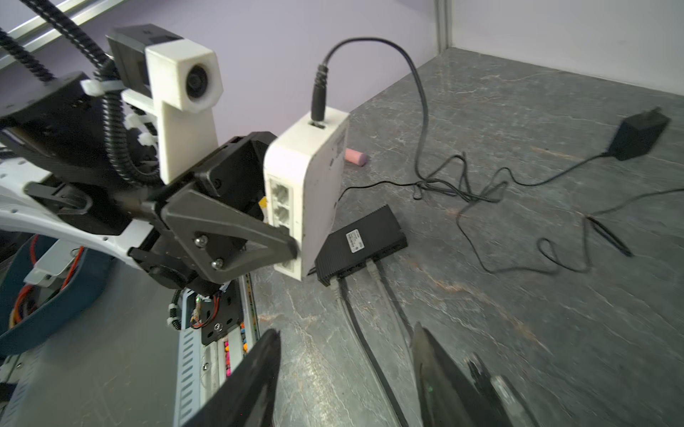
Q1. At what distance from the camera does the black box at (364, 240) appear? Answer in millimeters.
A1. Depth: 364 millimeters.

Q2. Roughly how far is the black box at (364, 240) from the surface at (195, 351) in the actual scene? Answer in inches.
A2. It's about 12.5 inches.

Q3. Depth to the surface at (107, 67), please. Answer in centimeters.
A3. Somewhere near 14.6 centimeters.

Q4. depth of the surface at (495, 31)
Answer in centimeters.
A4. The camera is 56.6 centimeters from the surface at (495, 31).

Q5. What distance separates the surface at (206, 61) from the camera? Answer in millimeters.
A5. Maybe 143 millimeters.

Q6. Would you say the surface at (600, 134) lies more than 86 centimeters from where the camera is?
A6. no

